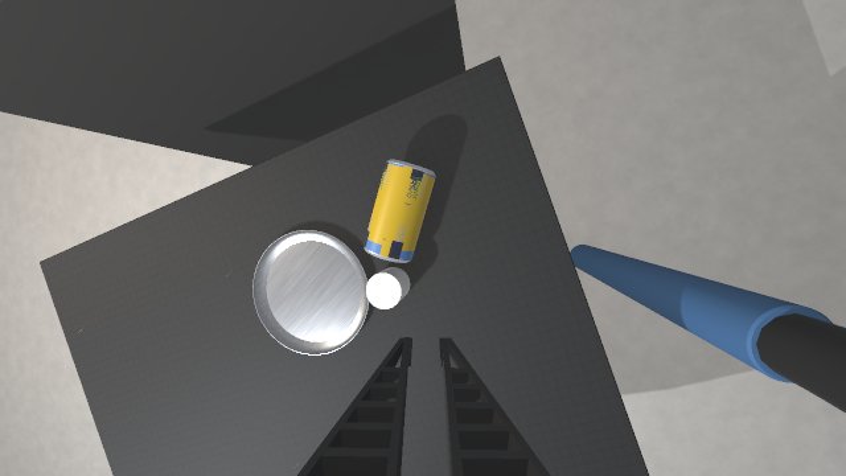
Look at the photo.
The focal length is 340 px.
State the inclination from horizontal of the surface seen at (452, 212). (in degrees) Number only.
0
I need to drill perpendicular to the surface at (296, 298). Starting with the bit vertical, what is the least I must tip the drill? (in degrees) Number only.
0
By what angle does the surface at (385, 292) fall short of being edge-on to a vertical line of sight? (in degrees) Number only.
90
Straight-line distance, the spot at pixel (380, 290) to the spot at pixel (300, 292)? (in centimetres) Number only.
15
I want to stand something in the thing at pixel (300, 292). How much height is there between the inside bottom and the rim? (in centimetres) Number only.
1
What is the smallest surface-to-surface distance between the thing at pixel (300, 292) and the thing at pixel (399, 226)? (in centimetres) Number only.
3
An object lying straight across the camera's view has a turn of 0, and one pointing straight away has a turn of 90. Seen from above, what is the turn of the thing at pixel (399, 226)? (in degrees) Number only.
73
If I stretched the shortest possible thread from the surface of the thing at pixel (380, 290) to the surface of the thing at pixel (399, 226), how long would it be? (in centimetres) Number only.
2
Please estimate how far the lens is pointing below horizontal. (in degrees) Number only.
79
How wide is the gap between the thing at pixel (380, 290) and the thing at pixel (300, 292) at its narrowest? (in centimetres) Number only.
1
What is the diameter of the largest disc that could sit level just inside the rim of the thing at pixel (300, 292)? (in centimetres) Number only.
18
